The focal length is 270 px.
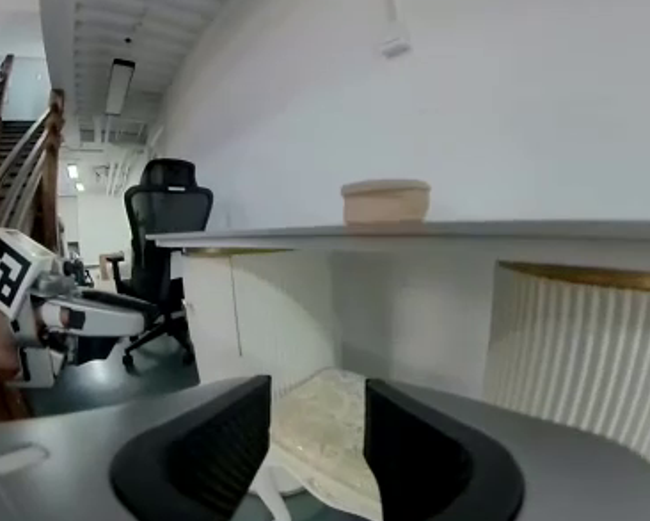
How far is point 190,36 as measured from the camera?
6.256 ft

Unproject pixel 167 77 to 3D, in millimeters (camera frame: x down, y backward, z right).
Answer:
(-2173, -2506, -1862)

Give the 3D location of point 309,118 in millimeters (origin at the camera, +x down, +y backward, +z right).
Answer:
(-588, -1024, -60)

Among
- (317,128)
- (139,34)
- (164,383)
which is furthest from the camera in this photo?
(139,34)

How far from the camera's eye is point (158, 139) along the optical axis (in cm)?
305.0

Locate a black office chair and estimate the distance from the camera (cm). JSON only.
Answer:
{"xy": [166, 201], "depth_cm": 136.5}

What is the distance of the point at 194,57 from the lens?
199.1cm

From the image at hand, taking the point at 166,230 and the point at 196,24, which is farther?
the point at 196,24

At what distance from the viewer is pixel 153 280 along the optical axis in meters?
1.376

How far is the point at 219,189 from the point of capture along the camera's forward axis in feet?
5.621

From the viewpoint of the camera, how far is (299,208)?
113.2 cm

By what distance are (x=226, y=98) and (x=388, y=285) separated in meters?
1.606

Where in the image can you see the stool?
[324, 445]

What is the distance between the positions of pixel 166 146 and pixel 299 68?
8.396 feet

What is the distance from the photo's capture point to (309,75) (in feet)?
3.255

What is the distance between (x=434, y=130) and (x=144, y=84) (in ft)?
11.884

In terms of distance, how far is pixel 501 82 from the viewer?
0.534m

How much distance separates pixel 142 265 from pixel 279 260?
1.228m

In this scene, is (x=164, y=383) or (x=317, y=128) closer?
(x=317, y=128)
